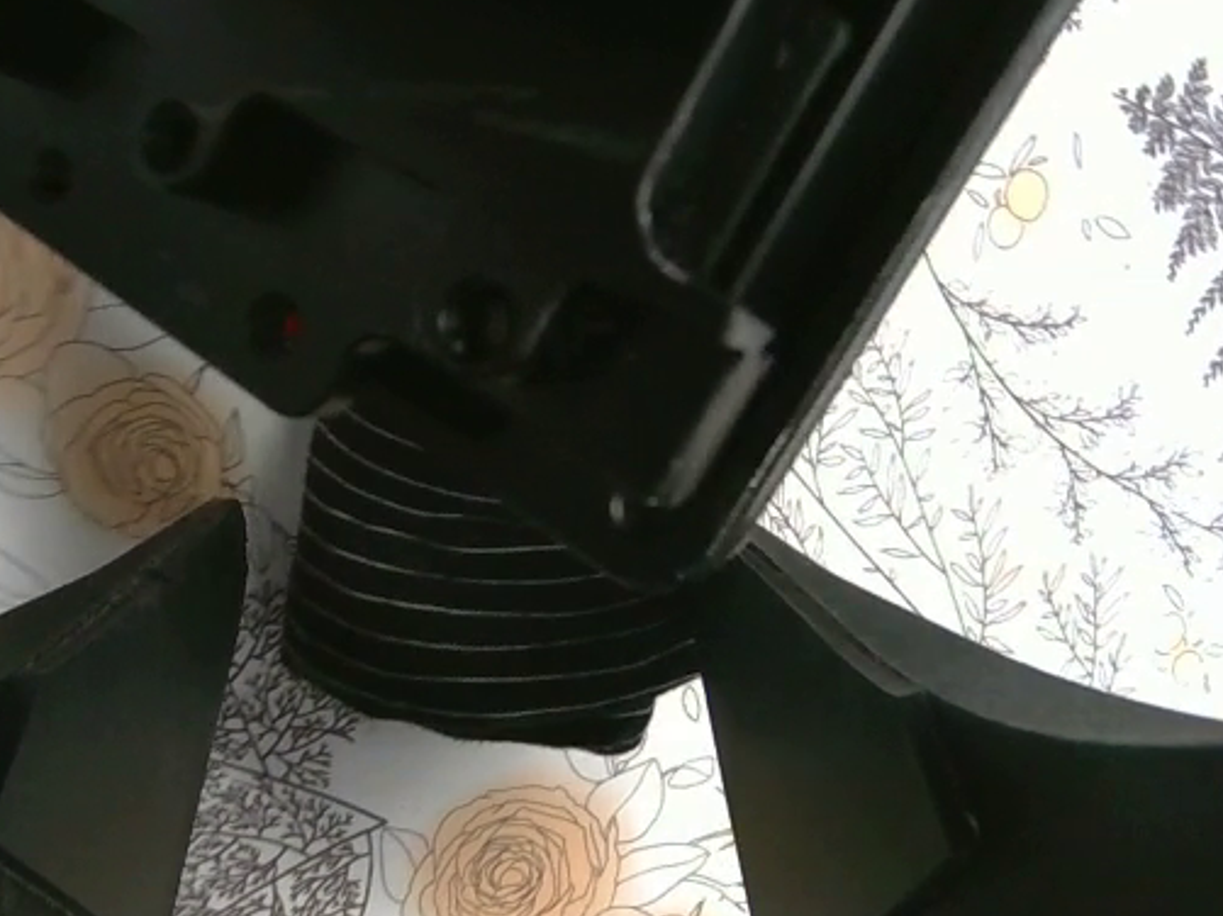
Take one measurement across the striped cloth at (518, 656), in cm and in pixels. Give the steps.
True size ~ 6.1 cm
Endpoints: (304, 519), (642, 735)
Apparent size = sqrt((642 - 304)**2 + (735 - 519)**2) = 401 px
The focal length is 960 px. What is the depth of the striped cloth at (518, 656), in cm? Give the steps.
Distance from the camera = focal length * true size / apparent size = 960 * 6.1 / 401 = 14.6 cm
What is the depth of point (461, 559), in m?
0.132
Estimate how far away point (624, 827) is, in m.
0.185
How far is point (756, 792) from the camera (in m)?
0.114
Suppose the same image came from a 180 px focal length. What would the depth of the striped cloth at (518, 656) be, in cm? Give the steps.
Distance from the camera = focal length * true size / apparent size = 180 * 6.1 / 401 = 2.7 cm
